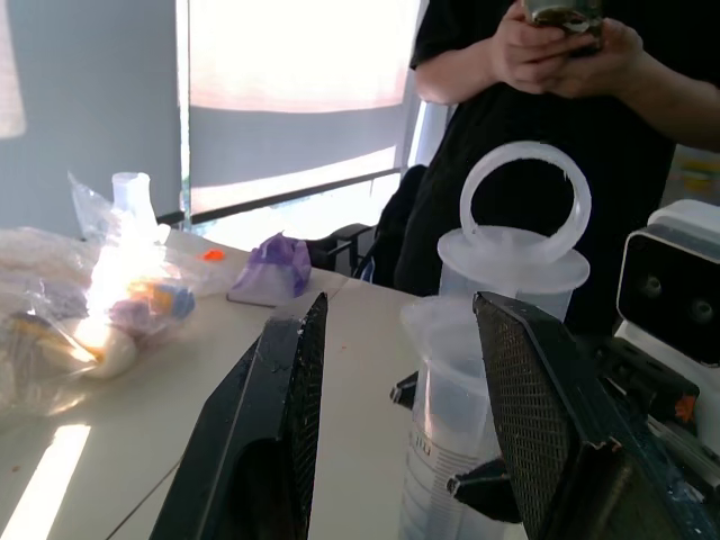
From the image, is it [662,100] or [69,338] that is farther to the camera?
[662,100]

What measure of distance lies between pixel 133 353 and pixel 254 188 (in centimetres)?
89.5

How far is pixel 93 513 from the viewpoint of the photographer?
1.033 feet

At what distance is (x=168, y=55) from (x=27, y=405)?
791 millimetres

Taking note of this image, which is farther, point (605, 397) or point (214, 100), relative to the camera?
point (214, 100)

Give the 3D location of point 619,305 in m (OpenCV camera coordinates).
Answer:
(0.106, 0.014, 0.179)

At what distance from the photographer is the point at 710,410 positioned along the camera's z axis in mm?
162

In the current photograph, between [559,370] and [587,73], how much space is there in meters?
0.593

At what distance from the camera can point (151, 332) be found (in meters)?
0.458

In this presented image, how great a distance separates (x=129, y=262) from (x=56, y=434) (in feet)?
0.618

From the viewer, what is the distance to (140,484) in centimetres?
34.1

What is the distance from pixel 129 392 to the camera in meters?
0.427

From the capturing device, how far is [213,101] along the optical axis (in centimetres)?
107.0

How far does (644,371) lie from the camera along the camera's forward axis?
158 millimetres

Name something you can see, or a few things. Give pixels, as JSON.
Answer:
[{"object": "white plunger ring", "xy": [525, 203]}]

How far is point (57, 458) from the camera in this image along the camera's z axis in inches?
13.80

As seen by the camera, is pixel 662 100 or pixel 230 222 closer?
pixel 662 100

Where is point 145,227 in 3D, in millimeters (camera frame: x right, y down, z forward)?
(-298, -61, 624)
